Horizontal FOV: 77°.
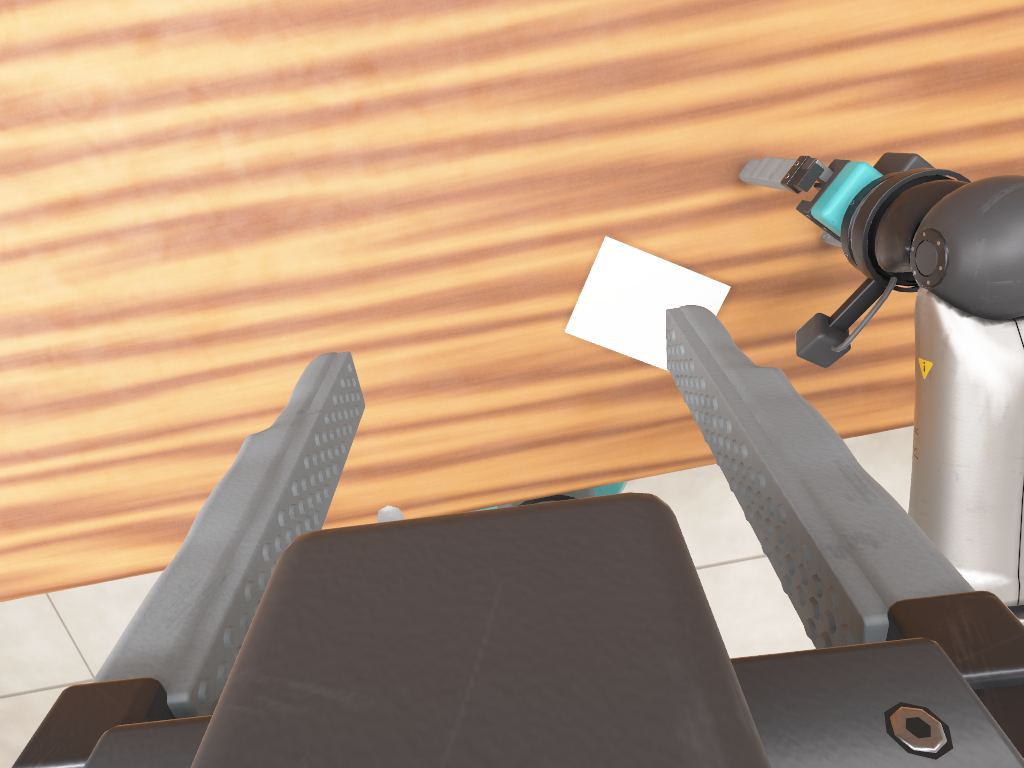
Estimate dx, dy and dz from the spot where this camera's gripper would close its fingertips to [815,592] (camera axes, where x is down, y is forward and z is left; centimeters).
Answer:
(3.5, -8.2, -4.1)

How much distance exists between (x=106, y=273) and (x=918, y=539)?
0.622m

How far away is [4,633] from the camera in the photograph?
1.724 m

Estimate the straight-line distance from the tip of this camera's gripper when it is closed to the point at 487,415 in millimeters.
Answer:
435

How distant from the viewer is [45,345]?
568mm

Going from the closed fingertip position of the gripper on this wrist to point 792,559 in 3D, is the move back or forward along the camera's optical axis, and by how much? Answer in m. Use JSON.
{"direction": "back", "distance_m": 0.073}

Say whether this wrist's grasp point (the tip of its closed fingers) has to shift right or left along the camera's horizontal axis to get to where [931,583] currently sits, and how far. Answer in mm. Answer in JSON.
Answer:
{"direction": "right", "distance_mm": 51}

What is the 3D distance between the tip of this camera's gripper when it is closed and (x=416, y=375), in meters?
0.426

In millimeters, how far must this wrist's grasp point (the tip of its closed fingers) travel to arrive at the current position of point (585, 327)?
410

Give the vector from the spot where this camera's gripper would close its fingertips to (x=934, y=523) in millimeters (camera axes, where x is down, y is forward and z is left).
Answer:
(81, 176, -226)

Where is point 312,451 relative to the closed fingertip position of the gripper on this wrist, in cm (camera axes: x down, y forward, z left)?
(2.0, -3.8, 4.0)

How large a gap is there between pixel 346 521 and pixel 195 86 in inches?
15.76

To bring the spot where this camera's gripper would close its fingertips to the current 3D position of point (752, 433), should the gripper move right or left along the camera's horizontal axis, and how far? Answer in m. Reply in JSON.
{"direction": "right", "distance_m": 0.042}

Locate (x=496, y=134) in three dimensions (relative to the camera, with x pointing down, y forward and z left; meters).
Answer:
(-0.200, 0.516, 0.012)

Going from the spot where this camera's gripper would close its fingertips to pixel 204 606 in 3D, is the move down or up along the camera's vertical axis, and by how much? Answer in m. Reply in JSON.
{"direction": "down", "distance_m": 0.038}

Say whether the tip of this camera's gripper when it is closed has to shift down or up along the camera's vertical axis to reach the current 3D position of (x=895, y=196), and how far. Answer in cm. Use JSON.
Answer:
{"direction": "up", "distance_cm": 10.0}

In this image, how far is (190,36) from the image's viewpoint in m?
0.487

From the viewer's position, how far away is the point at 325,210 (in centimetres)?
53.4

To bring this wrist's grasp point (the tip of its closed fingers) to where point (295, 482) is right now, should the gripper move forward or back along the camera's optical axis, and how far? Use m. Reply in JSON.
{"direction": "back", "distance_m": 0.050}

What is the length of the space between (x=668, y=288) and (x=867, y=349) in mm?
197
